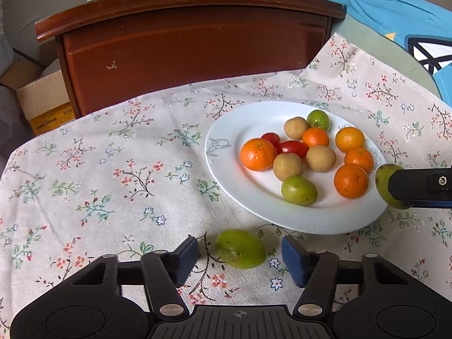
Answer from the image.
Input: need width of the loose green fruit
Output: 35 millimeters
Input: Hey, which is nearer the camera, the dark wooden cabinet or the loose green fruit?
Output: the loose green fruit
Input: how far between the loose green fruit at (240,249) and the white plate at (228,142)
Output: 126 millimeters
